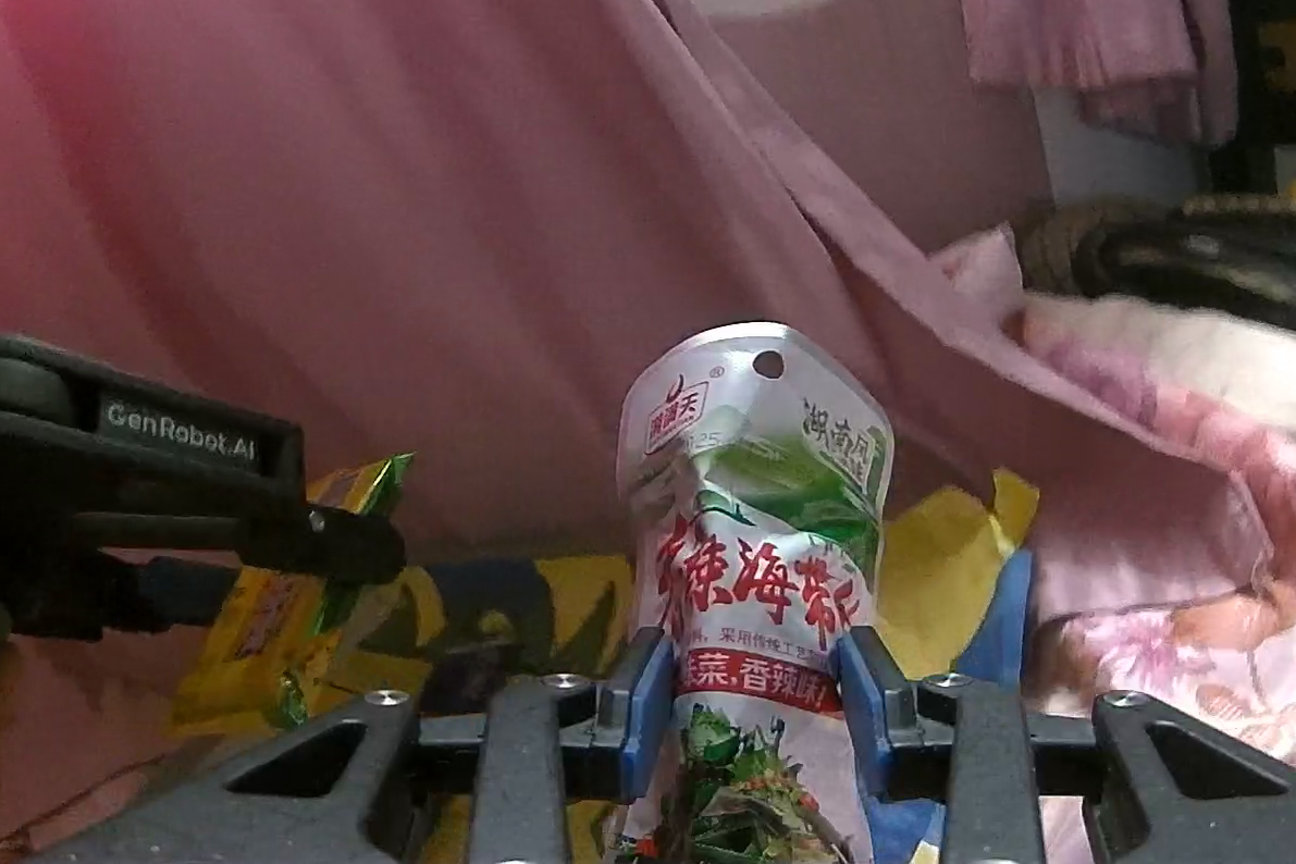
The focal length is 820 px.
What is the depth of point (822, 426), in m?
0.163
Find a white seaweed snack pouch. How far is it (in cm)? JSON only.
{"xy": [756, 460], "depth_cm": 15.5}
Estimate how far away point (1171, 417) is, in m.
0.295
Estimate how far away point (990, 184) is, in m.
0.606
